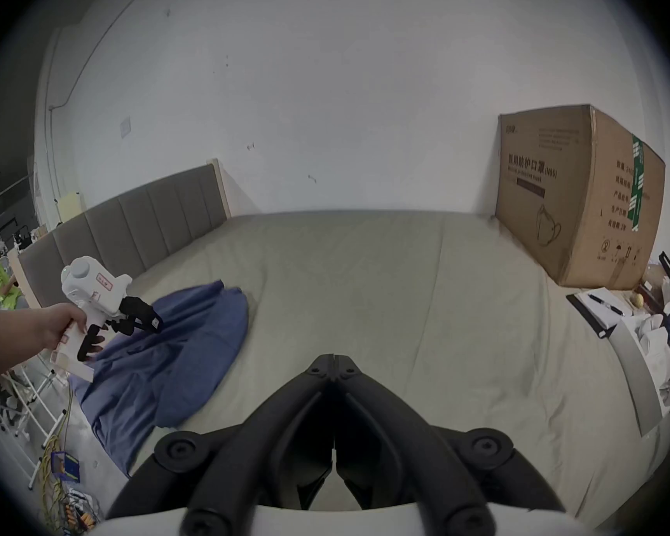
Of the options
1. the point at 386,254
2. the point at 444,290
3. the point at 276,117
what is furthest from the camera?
the point at 276,117

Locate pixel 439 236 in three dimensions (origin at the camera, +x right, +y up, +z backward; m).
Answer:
(0.367, 0.110, -0.715)

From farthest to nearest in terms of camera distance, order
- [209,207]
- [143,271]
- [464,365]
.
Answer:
1. [209,207]
2. [143,271]
3. [464,365]

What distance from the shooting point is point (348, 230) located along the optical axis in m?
0.818

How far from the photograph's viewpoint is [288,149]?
1.007 metres

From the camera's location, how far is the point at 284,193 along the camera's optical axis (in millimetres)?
1137

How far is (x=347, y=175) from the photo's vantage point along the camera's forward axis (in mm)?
1010

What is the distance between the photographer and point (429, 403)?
0.253 metres

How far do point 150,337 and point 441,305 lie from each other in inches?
24.80

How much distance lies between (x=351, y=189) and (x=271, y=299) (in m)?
0.748

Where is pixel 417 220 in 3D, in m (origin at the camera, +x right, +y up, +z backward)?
(0.341, 0.197, -0.863)

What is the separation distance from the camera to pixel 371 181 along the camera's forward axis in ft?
3.274

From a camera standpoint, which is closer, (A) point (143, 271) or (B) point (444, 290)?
(B) point (444, 290)

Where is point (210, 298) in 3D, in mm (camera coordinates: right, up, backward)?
(-300, -75, -475)

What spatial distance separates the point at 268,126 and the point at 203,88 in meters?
0.576

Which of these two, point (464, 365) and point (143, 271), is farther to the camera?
point (143, 271)

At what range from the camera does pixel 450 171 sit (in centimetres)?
87.3

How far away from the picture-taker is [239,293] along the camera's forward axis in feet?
1.617

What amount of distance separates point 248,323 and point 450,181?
1.002m

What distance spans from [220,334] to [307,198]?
901 mm

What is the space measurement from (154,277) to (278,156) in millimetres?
825

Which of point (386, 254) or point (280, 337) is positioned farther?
point (386, 254)

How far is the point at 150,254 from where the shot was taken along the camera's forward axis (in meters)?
0.750
